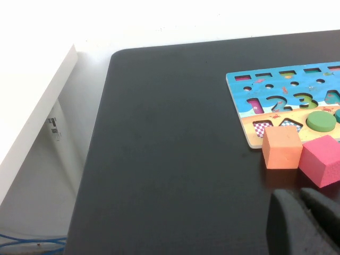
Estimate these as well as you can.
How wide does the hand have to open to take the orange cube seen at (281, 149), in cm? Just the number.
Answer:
4.5
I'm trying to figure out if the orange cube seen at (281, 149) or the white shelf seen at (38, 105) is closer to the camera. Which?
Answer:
orange cube
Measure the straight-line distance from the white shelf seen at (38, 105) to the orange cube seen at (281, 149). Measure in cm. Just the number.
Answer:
32.6
